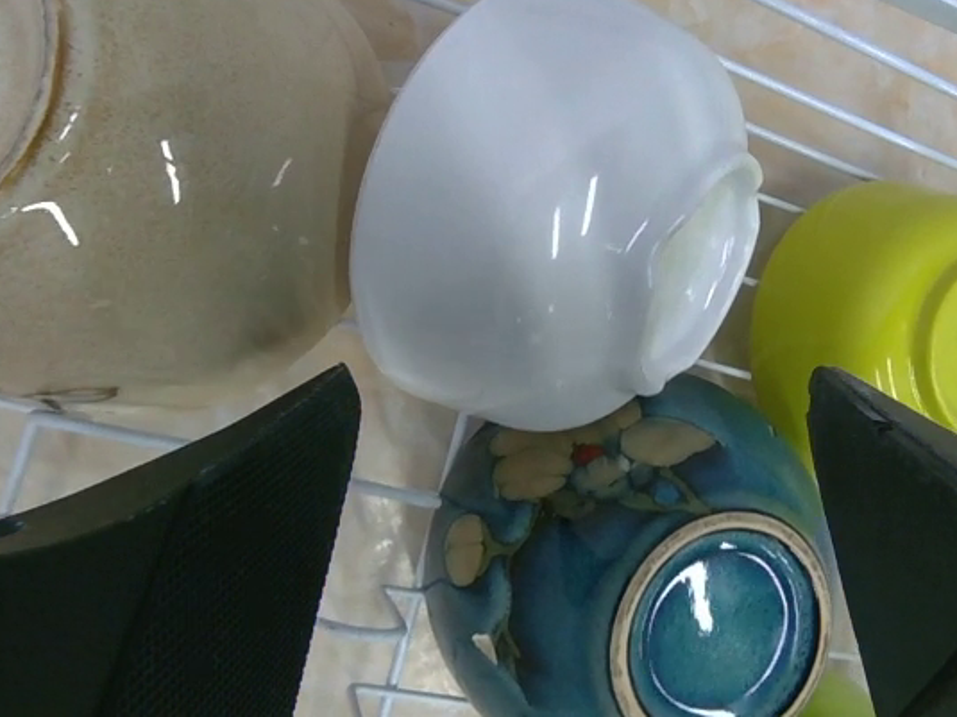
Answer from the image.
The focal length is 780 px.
Query: width check, the white bowl seen at column 557, row 215 vs 4 cm: is it wider
(yes/no)
Result: yes
Query: How far does the camera sit from the white bowl seen at column 557, row 215? In centimetres, please.
Result: around 14.9 cm
